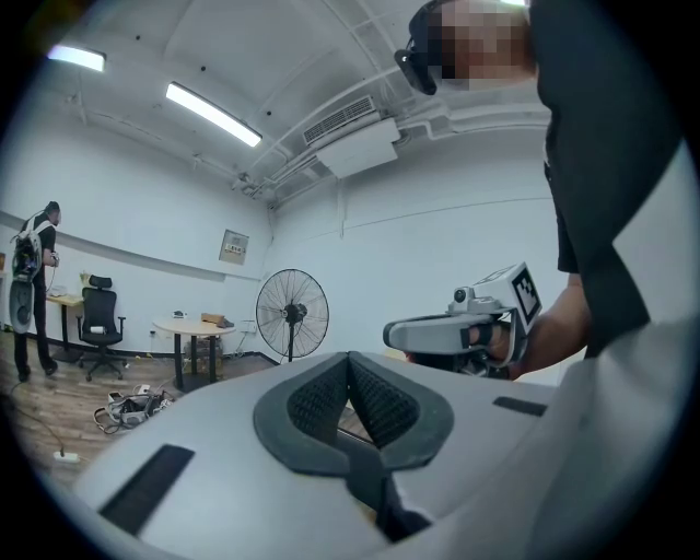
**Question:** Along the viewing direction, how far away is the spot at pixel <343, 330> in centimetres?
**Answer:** 192

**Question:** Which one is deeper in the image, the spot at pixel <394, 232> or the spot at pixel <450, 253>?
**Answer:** spot at pixel <394, 232>

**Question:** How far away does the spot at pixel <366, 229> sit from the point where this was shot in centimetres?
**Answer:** 203

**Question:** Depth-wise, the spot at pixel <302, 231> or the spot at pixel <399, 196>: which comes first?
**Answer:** spot at pixel <399, 196>

